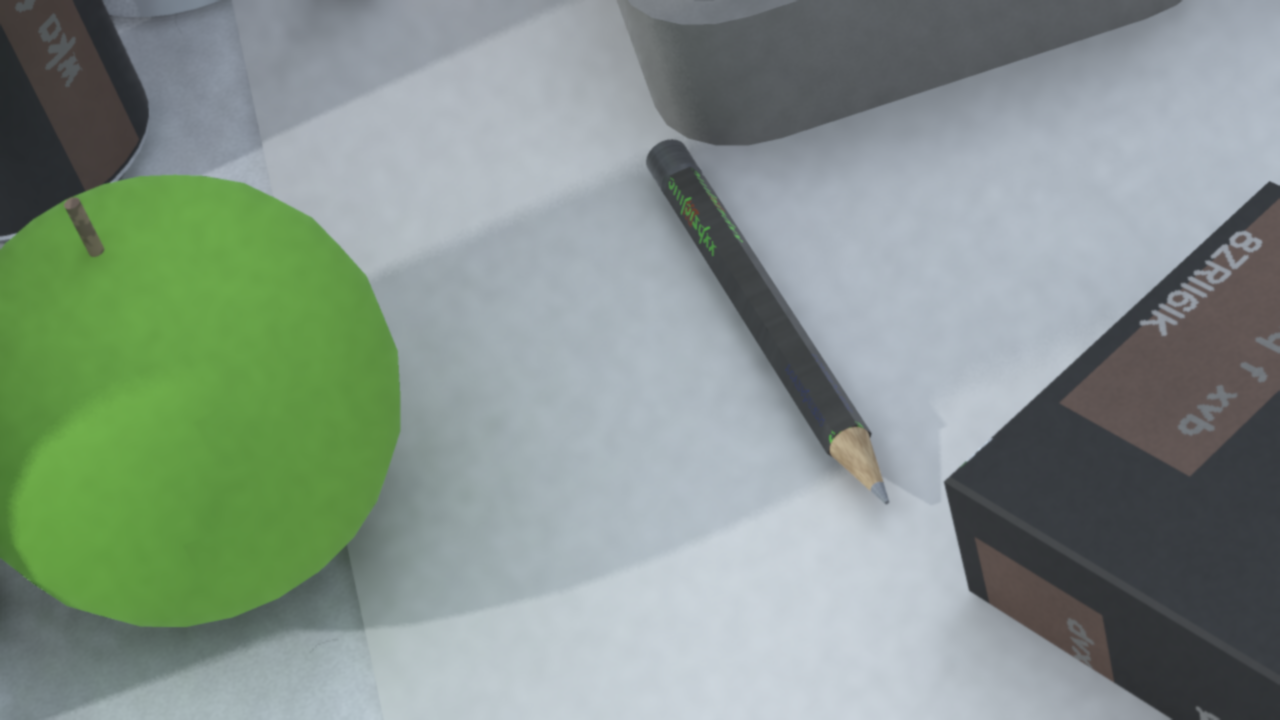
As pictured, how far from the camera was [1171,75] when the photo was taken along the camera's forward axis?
494 millimetres

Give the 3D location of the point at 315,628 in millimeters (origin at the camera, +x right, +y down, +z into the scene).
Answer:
(-53, 44, 452)

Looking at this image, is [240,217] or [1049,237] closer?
[240,217]

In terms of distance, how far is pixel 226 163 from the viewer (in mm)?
541

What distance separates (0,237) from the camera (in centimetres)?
53.4

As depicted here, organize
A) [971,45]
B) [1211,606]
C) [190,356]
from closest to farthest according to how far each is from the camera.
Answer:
1. [1211,606]
2. [190,356]
3. [971,45]

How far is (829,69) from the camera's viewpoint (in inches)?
19.62

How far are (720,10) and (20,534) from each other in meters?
0.155

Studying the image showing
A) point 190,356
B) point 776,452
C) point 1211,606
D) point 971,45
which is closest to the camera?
point 1211,606

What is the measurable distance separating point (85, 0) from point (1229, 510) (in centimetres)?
24.7

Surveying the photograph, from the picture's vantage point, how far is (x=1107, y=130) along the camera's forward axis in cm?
48.8

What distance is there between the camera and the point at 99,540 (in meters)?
0.417

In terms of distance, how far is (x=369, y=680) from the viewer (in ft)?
1.451

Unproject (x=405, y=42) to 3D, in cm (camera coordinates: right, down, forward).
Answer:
(-4.7, -6.3, 55.2)

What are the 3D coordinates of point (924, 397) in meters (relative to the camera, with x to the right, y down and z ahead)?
(0.047, 0.006, 0.455)

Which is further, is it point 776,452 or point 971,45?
point 971,45

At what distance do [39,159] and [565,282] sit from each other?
107mm

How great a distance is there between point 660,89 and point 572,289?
0.044 m

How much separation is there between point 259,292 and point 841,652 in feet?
0.340

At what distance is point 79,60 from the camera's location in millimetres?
522

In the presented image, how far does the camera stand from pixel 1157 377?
409mm
